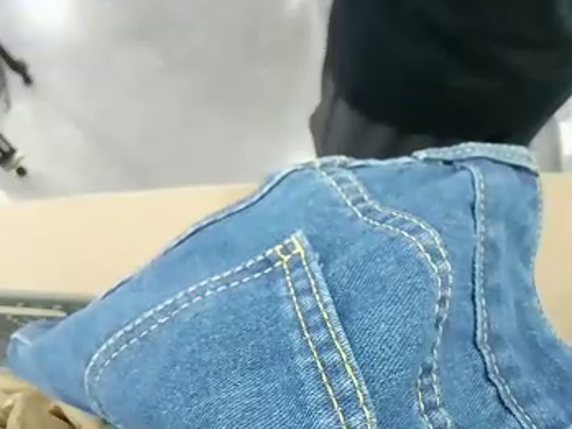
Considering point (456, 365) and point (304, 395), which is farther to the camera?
point (456, 365)

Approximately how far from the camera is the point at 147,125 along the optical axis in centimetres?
159.3

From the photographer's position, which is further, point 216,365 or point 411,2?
point 411,2

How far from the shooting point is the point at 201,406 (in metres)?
0.125

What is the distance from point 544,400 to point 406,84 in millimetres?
538

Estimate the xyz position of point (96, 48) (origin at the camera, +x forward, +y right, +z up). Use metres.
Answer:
(1.685, -0.563, 0.506)

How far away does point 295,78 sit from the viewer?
163.5cm

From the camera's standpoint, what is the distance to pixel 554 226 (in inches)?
22.50

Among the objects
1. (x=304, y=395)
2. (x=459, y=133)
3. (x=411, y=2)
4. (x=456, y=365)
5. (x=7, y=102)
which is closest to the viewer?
(x=304, y=395)

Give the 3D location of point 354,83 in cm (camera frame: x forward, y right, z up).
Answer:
(69.7, 8.0, 15.7)

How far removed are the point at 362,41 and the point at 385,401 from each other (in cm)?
55.4

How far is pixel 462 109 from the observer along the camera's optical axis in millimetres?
649

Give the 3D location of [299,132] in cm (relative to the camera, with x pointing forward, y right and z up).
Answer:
(158.0, 3.7, 22.0)

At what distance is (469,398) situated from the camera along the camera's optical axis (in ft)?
0.464

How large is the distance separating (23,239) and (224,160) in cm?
100.4

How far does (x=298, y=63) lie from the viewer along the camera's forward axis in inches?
64.97

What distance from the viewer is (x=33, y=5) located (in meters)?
1.755

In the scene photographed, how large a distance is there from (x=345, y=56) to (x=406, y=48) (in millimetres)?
99

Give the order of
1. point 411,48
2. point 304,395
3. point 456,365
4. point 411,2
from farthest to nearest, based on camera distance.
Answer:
point 411,48, point 411,2, point 456,365, point 304,395

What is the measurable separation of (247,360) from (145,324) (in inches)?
1.12

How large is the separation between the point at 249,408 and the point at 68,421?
33.7 cm

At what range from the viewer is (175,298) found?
14.2 cm

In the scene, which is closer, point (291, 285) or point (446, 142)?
point (291, 285)
